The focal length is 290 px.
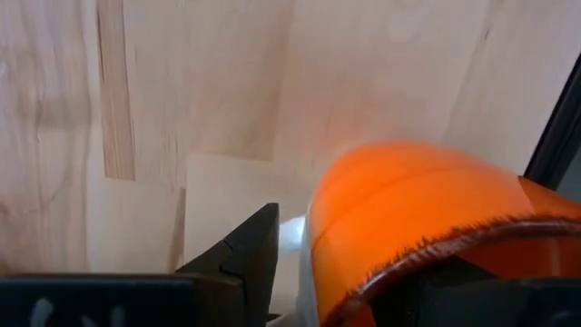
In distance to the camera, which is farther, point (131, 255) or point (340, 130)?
point (131, 255)

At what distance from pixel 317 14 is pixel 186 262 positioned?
159 mm

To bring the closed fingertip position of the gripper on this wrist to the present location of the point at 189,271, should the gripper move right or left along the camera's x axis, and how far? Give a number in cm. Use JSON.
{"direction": "left", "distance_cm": 3.2}

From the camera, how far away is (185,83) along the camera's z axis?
0.145 metres

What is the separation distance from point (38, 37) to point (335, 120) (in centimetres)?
14.7

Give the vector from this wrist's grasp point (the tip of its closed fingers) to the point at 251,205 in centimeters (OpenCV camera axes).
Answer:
(-3.4, 0.4, 6.0)

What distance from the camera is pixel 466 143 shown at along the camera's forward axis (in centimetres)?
15.8

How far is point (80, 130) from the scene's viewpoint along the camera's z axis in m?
0.152

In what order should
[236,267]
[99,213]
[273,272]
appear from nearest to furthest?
[236,267], [273,272], [99,213]

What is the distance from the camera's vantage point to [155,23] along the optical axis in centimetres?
13.5

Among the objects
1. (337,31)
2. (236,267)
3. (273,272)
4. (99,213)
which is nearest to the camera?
(236,267)

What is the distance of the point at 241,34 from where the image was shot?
13.8 centimetres

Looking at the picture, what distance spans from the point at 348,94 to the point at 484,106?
0.235 ft

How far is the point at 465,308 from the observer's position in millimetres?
48

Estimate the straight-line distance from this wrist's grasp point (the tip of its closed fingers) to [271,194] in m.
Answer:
0.062

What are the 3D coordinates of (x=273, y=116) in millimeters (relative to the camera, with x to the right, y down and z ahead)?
(-10, -26, 152)

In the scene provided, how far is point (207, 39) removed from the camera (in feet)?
0.453

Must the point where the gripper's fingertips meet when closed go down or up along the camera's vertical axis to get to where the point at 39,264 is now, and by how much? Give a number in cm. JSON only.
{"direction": "down", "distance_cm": 4.3}

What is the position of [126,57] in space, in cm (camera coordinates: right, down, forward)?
(-8.0, -5.2, 14.0)

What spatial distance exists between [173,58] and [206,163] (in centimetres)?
5.5

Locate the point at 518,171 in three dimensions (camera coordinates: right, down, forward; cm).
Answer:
(12.7, 0.3, 16.3)

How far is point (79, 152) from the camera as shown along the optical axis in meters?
0.156

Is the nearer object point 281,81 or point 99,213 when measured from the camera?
point 281,81

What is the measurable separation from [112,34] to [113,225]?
106 mm

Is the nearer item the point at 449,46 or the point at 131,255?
the point at 449,46

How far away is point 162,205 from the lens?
6.64 inches

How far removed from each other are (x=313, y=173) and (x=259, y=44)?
7.2 centimetres
